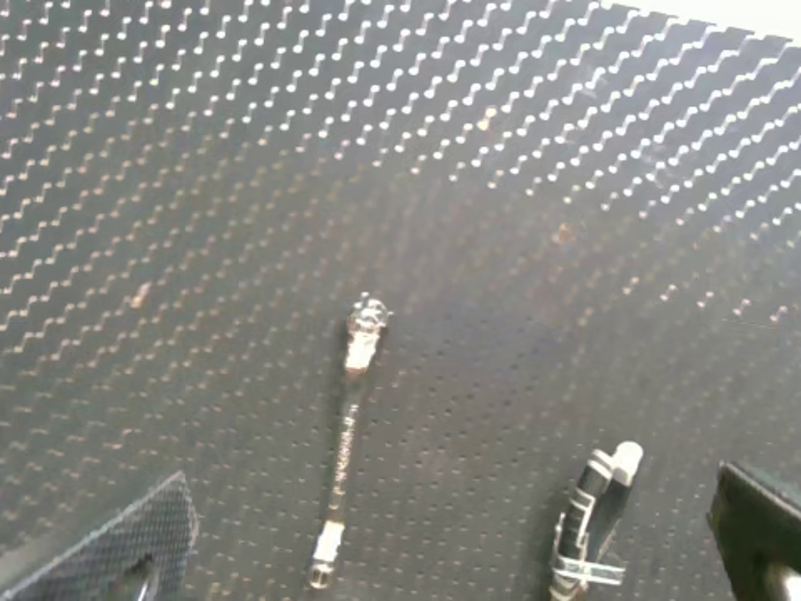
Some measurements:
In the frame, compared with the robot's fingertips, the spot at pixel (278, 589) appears lower.
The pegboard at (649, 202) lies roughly 31 centimeters from the fingertips.
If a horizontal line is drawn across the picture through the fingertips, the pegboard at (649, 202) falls above it.
